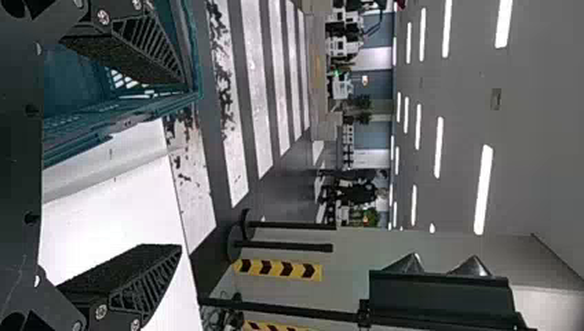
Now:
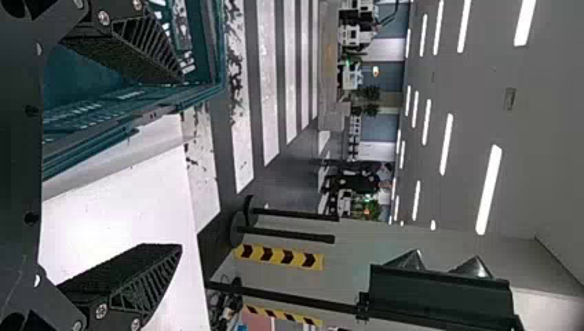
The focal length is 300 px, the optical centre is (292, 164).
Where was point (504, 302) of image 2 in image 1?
[505, 300]
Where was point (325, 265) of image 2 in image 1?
[325, 275]
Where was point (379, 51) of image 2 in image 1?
[367, 61]
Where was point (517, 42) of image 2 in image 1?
[498, 43]
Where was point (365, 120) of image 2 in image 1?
[358, 129]
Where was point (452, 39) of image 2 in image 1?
[436, 44]
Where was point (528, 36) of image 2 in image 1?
[508, 37]
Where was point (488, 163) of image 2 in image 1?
[480, 164]
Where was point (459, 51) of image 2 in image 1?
[444, 56]
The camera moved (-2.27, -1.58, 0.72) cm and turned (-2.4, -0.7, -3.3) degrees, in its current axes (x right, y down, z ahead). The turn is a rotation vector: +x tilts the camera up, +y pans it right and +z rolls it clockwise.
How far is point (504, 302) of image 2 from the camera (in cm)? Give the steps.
In image 1: (505, 300)
Lens distortion: small
With the camera's turn undone = (505, 300) rotated by (2.4, 0.7, 3.3) degrees = (499, 298)
Parallax in x = 499 - 504 = -5 px, too small to triangulate
Depth ≈ 152.0 cm
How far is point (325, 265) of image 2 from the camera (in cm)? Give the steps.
In image 1: (325, 275)
Lens distortion: small
With the camera's turn undone = (325, 275) rotated by (2.4, 0.7, 3.3) degrees = (322, 263)
Parallax in x = 322 - 325 = -3 px, too small to triangulate
Depth ≈ 250.9 cm
